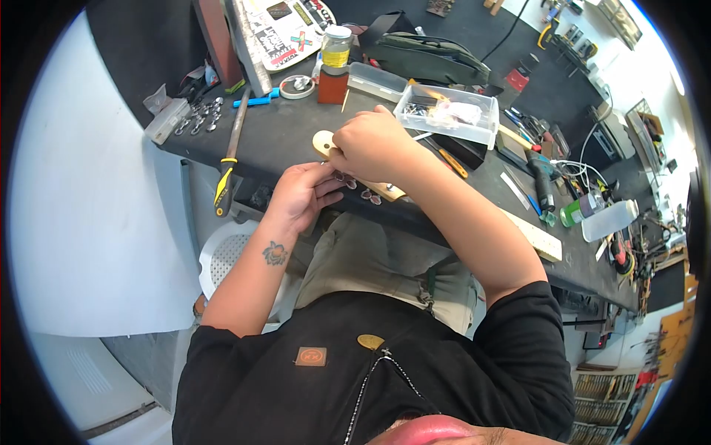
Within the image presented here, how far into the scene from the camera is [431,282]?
0.588m

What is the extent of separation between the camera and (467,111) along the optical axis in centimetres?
43.0

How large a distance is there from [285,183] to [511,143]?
581 mm

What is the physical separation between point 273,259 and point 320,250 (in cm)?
28.1

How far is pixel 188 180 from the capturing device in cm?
56.5

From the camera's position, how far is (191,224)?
649mm

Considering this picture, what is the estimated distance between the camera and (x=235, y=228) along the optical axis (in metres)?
0.645

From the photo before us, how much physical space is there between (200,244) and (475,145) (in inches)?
37.59

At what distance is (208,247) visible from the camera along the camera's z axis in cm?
61.6

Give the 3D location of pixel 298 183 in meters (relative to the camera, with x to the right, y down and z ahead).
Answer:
(-0.088, -0.054, 0.319)

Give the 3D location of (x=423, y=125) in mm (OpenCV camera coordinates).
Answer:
(144, -215, 465)

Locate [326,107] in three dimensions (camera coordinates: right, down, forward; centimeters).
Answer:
(-7.4, -25.6, 46.3)

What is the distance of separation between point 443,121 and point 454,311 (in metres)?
0.469

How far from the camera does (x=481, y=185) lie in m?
0.472

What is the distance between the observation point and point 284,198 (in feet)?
1.032

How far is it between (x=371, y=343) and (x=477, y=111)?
51.4 centimetres

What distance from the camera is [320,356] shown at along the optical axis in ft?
0.767

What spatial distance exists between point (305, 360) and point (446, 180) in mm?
279
